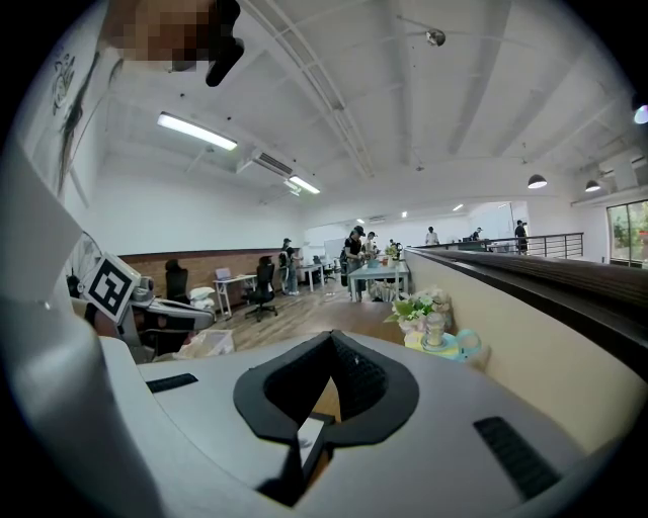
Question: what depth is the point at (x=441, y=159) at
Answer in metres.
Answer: 3.68 metres

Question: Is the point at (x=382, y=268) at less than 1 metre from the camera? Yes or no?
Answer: no

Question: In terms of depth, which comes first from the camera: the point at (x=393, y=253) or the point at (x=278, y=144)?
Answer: the point at (x=393, y=253)

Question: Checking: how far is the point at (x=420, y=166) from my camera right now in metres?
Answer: 3.47 metres

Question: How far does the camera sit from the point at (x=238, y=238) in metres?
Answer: 3.72 metres

